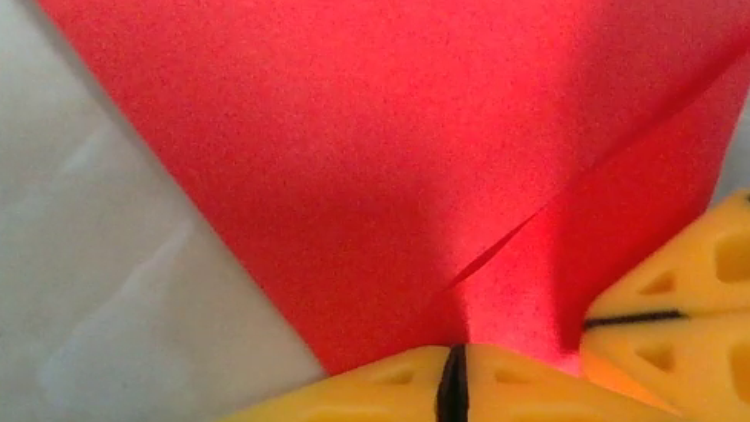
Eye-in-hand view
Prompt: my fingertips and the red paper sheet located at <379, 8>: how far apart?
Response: 57 millimeters.

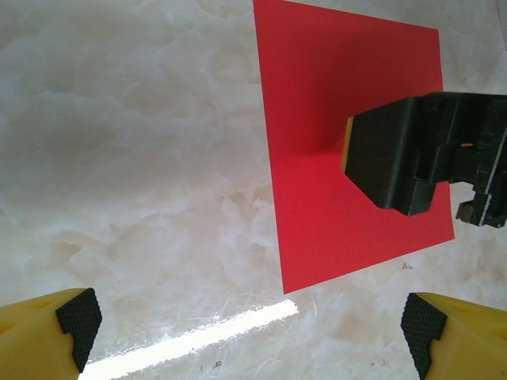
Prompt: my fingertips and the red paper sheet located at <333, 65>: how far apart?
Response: 197 millimeters.

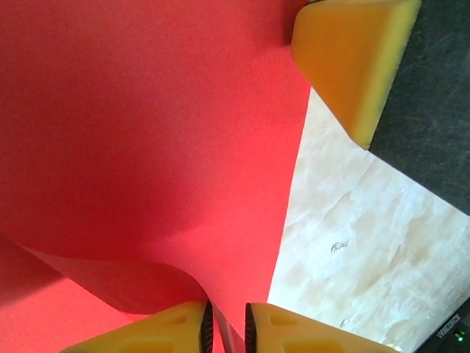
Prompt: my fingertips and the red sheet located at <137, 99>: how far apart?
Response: 62 millimeters.

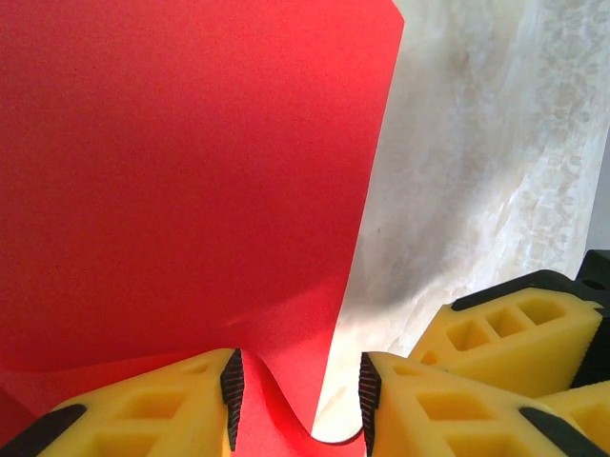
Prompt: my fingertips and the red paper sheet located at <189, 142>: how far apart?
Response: 61 millimeters.

